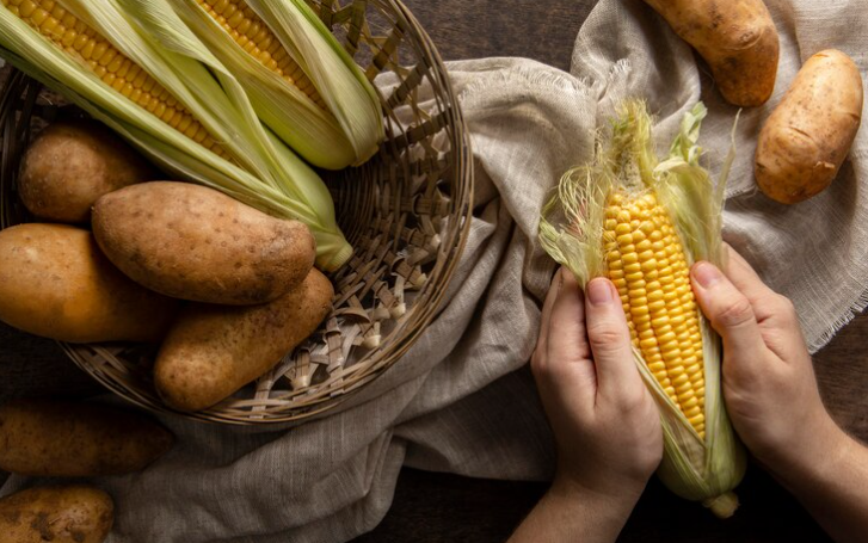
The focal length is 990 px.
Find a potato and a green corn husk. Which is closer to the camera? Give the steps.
Potato: pixel (201, 244), depth ≈ 51.5 cm
Green corn husk: pixel (697, 241), depth ≈ 58.9 cm
Compare the depths: 51.5 < 58.9
Closer to the camera: potato
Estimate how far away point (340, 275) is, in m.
0.621
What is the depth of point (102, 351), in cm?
55.5
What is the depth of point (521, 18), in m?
0.672
